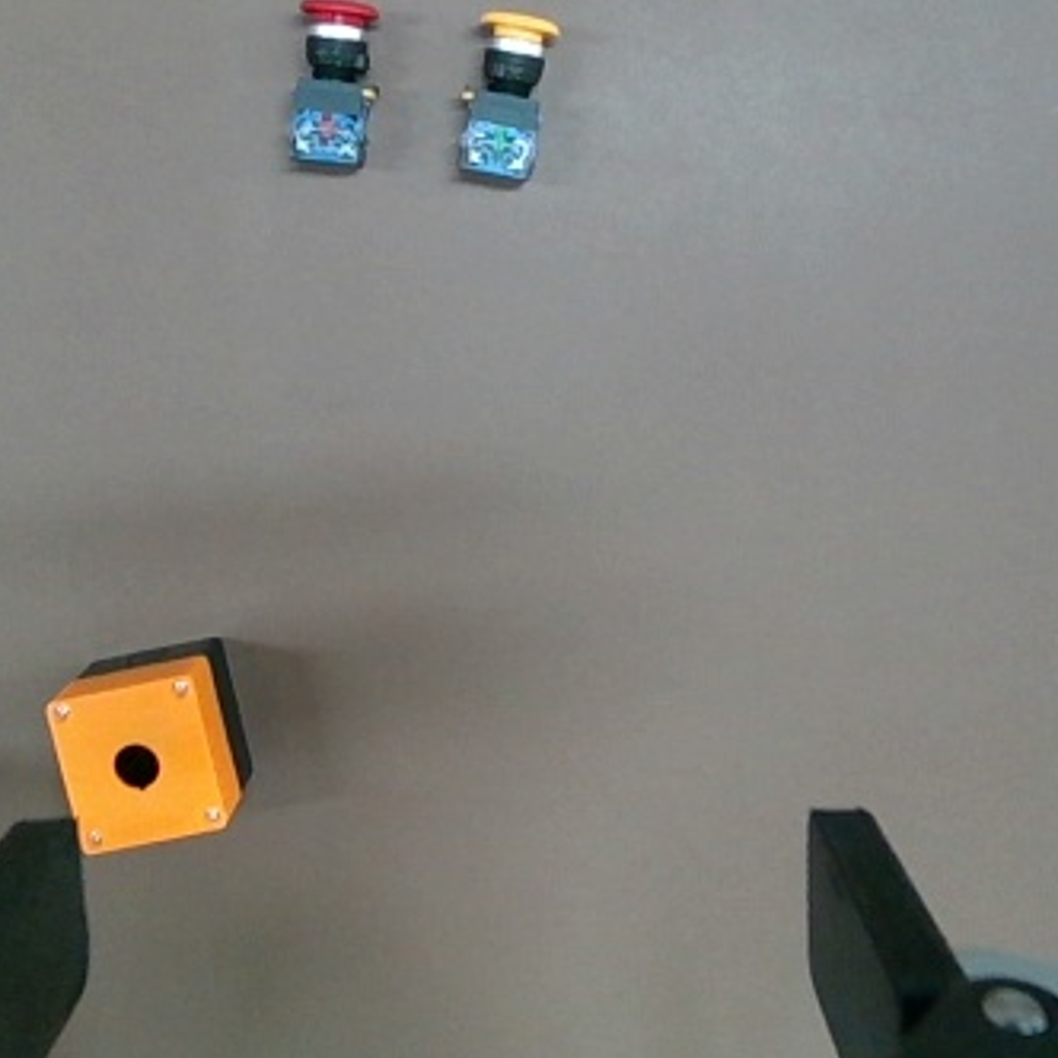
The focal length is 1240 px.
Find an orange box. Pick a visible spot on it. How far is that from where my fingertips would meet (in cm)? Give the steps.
Where the fingertips would meet: at (445, 836), depth ≈ 16.4 cm
Orange box: at (148, 731), depth ≈ 58.2 cm
Ahead = object depth - fingertip depth = 58.2 - 16.4 = 41.8 cm
Right of the fingertips ≈ -16.8 cm
Down from the fingertips ≈ 10.3 cm
Distance = √(ahead² + right² + down²) = √(41.8² + (-16.8)² + 10.3²) = 46.2 cm
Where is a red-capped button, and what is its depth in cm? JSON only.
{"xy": [333, 7], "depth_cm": 58.4}
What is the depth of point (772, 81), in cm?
61.7
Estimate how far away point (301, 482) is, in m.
0.635
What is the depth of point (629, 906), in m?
0.661
